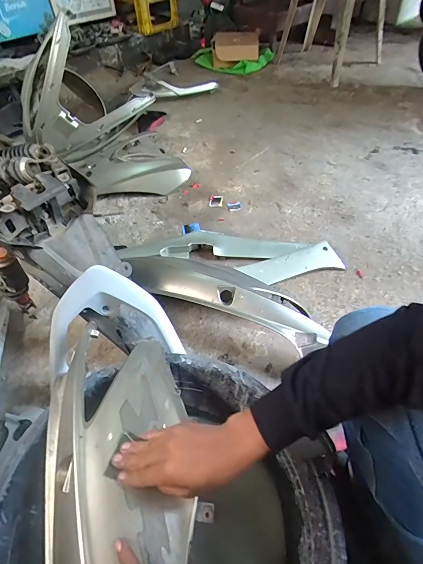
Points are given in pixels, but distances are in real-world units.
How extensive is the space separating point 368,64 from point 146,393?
2.521 m

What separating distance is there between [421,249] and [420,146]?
675 millimetres

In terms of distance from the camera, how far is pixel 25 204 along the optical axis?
0.602m

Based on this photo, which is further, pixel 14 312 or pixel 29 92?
pixel 29 92

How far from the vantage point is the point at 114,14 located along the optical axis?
6.785 ft

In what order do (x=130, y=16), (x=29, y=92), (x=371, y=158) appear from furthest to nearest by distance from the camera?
(x=130, y=16) → (x=371, y=158) → (x=29, y=92)

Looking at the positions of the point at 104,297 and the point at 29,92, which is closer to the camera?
the point at 104,297

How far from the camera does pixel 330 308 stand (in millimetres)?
954

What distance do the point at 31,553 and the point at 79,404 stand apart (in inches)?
8.48

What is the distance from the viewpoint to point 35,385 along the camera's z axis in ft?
2.744

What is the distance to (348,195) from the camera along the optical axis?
4.119 feet

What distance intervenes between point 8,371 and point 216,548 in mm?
646

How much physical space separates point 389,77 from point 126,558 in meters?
2.498

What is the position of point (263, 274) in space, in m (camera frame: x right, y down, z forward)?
(0.150, -0.022, 1.008)

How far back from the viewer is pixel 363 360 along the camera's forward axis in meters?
0.376

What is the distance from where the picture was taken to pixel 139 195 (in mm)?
1307

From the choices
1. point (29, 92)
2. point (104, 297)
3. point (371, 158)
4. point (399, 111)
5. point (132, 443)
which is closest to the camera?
point (132, 443)

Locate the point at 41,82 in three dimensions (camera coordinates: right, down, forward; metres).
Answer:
(-0.605, -0.709, 1.235)

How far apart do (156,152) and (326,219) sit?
67.8 cm

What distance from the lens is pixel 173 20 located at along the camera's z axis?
2.038 meters

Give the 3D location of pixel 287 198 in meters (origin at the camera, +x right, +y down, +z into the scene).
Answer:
(0.271, -0.301, 1.247)

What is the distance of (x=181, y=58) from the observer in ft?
6.459

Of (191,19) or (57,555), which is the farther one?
(191,19)
